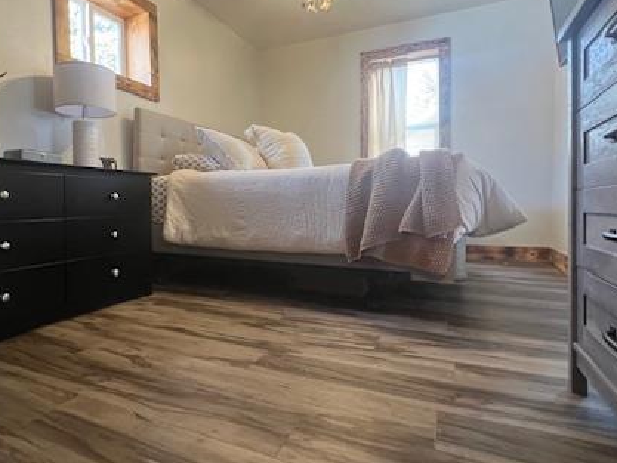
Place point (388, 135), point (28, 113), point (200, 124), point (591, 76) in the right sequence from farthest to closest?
point (388, 135)
point (200, 124)
point (28, 113)
point (591, 76)

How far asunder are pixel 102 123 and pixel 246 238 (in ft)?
4.47

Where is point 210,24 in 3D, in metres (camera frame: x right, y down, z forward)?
(-1.00, -2.06, 3.45)

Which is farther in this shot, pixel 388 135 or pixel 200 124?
pixel 388 135

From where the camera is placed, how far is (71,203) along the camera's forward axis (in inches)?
61.8

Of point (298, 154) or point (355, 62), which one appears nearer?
point (298, 154)

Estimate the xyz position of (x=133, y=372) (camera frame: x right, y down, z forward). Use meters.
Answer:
(-0.56, 0.44, 1.12)

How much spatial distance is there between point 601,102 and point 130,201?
1922 mm

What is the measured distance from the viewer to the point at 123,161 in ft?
8.36

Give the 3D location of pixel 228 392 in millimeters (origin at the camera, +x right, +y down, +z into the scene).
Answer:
(-235, 450, 1031)

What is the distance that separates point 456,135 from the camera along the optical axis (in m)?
3.81

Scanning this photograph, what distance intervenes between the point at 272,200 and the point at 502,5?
321 cm

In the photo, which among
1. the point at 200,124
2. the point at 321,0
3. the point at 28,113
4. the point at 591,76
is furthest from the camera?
the point at 200,124

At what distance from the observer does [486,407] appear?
3.33 ft

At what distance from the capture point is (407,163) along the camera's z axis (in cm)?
178

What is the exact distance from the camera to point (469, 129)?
3.79 meters

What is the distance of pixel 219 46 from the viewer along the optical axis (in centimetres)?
362

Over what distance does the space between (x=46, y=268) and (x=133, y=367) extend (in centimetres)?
70

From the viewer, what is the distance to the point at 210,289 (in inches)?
90.1

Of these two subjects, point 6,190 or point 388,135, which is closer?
point 6,190

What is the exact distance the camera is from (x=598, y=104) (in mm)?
912

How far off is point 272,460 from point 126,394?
1.61 ft

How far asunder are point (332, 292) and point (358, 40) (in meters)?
3.07
